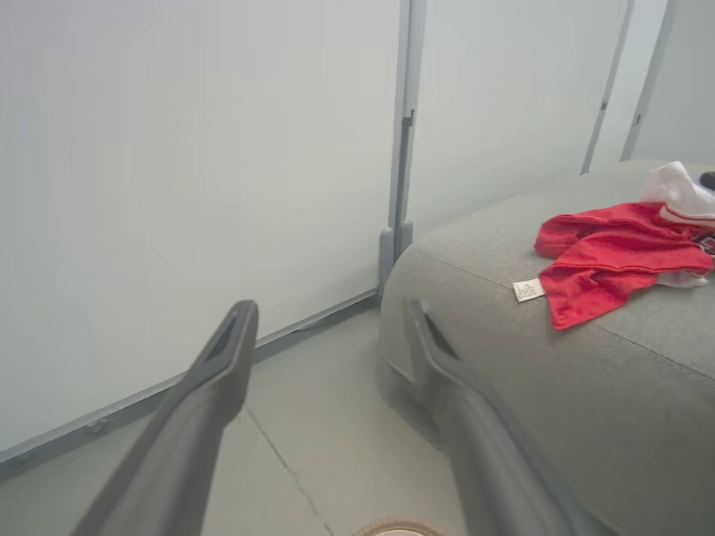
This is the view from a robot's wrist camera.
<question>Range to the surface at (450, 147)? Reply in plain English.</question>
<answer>As far as I can tell, the surface at (450, 147) is 0.980 m from the camera.</answer>
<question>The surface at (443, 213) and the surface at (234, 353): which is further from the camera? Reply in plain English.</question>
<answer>Out of the surface at (443, 213) and the surface at (234, 353), the one further from the camera is the surface at (443, 213).</answer>
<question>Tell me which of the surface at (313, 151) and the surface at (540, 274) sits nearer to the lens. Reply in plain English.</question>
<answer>When the surface at (313, 151) and the surface at (540, 274) are compared by distance to the camera, the closer is the surface at (540, 274).</answer>
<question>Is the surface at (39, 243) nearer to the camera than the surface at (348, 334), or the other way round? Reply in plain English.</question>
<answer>Out of the surface at (348, 334) and the surface at (39, 243), closest to the camera is the surface at (39, 243).</answer>
